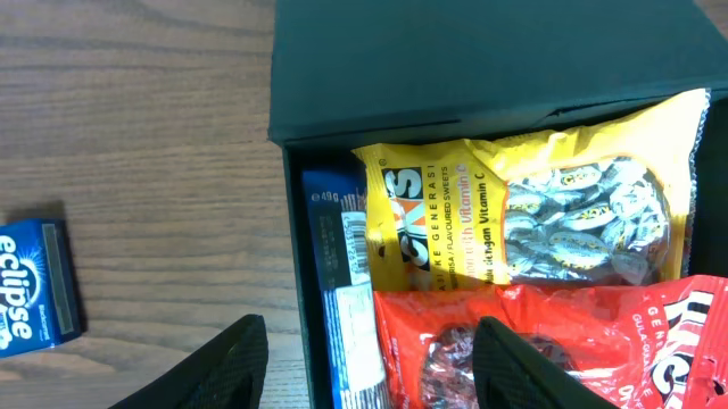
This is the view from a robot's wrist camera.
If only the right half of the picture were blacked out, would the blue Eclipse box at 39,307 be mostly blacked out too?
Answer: No
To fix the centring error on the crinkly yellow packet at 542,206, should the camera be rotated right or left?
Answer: Right
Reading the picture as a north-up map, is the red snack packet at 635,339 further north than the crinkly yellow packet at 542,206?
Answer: No
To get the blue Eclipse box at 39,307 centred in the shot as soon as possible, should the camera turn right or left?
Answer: Left
